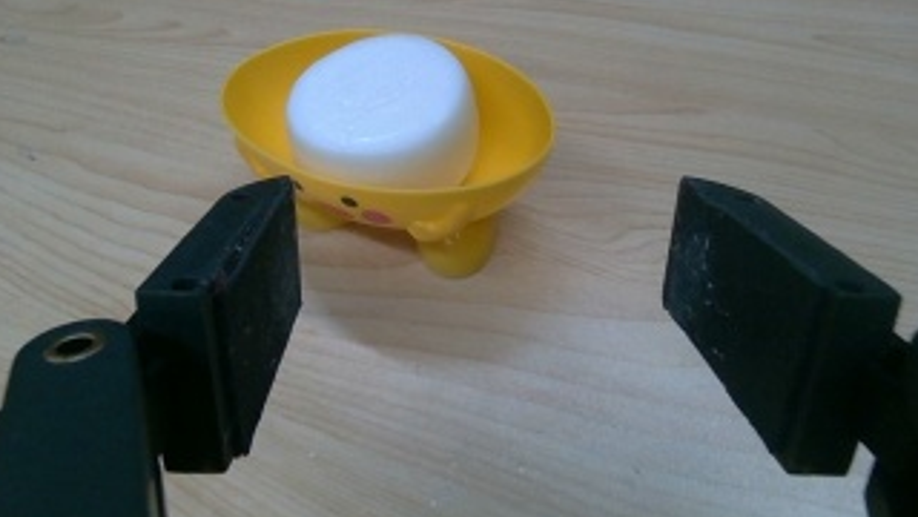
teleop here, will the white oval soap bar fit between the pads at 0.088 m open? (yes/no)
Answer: yes
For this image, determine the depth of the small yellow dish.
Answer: It's 0.194 m away.
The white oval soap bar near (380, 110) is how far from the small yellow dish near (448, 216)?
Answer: Around 0.041 m, point to point.
